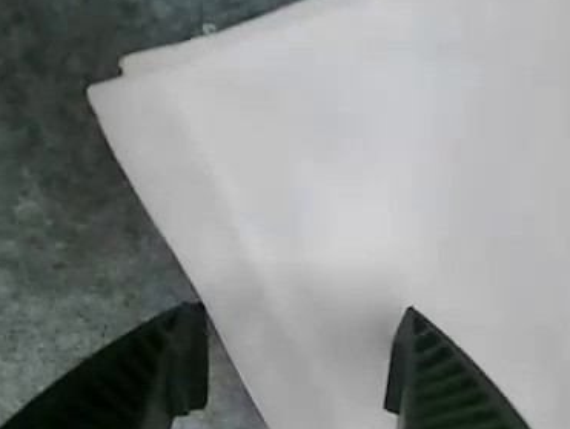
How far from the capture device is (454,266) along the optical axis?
0.136m

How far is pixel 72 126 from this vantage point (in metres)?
0.123

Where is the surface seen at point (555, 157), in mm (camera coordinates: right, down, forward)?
(47, -10, 123)

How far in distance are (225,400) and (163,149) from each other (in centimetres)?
6.3

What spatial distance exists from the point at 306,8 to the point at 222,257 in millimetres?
51

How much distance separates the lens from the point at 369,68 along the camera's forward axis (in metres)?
0.116

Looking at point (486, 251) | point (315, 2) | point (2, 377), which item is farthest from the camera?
point (2, 377)

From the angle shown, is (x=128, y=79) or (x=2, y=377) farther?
(x=2, y=377)

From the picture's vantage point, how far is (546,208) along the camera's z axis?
5.06 inches

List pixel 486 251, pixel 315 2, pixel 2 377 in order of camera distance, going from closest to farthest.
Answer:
pixel 315 2 < pixel 486 251 < pixel 2 377

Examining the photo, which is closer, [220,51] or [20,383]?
[220,51]

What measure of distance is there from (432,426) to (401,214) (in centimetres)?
4.4

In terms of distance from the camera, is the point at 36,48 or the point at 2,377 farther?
the point at 2,377

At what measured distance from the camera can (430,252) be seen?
0.440ft

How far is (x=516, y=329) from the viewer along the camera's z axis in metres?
0.143

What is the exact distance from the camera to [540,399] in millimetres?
152

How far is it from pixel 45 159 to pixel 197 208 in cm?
2.9

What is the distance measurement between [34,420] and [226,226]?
51mm

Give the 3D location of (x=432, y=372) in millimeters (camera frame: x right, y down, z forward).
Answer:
(23, 25, 110)

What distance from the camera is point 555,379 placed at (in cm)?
14.9

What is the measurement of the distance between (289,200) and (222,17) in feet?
0.117

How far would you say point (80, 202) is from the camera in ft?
0.429

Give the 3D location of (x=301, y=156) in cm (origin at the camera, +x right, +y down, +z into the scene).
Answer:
(0.3, -1.1, 12.5)
